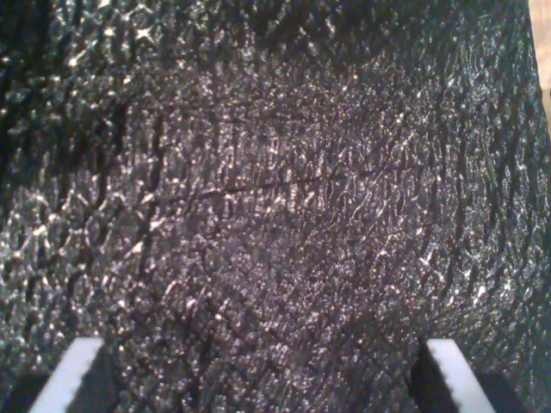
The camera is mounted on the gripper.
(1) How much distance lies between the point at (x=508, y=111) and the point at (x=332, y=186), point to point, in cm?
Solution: 10.3 cm
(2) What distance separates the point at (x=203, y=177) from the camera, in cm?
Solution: 19.0 cm
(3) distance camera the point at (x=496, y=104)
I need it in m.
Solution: 0.246 m
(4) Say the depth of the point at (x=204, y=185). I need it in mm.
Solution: 189 mm
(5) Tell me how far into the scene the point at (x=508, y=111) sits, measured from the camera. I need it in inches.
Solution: 9.8 in
